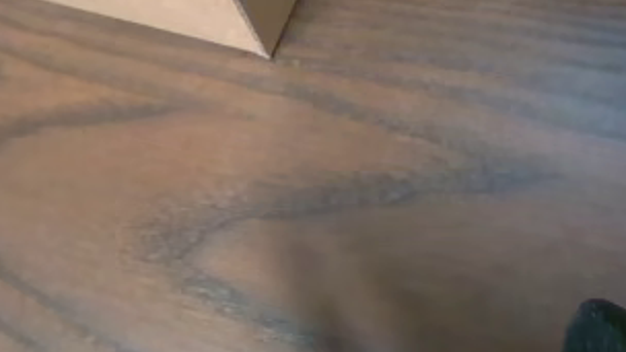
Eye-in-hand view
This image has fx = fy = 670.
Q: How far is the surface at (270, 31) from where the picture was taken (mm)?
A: Close to 215 mm.
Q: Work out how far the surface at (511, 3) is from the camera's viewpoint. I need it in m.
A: The depth is 0.207 m.
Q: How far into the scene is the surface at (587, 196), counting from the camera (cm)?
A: Around 18.2 cm.
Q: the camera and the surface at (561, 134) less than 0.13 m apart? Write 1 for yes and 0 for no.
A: 0
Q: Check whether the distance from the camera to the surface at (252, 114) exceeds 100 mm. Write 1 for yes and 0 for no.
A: 1
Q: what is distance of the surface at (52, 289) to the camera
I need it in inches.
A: Its depth is about 8.1 in.
